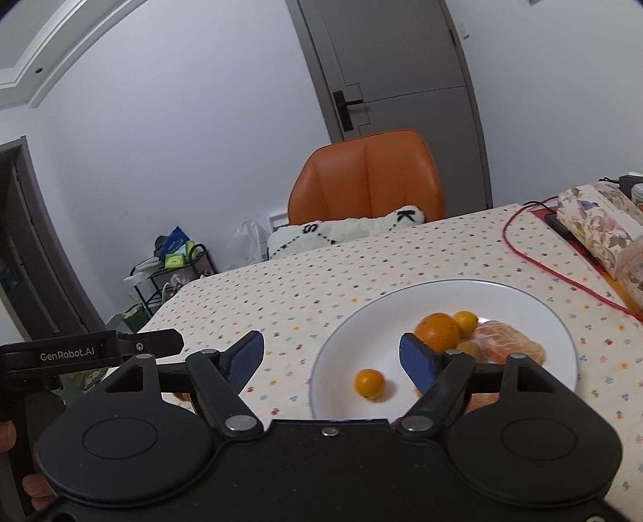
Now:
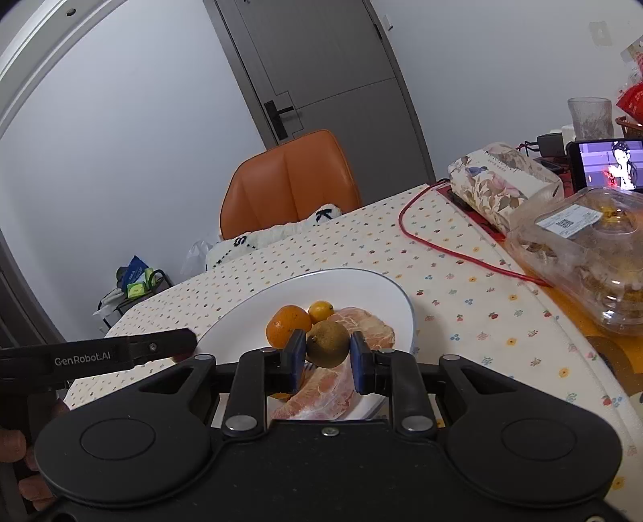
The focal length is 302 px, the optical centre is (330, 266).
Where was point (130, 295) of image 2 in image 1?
[167, 265]
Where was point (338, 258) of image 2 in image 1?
[452, 266]
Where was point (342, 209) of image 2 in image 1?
[425, 212]
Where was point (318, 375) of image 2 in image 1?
hidden
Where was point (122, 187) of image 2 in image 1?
[173, 156]
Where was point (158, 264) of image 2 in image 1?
[200, 239]
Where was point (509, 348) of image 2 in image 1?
[622, 371]
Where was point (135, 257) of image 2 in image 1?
[177, 228]
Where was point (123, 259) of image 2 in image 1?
[164, 229]
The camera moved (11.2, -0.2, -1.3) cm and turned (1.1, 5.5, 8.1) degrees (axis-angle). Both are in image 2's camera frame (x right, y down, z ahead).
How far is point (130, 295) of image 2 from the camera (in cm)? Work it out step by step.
Match in image 1: (167, 265)
Lens distortion: too large to triangulate
Depth by eye ≈ 164.9 cm
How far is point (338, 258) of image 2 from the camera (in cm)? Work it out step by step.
Match in image 1: (452, 266)
Lens distortion: too large to triangulate
Depth by eye ≈ 40.1 cm
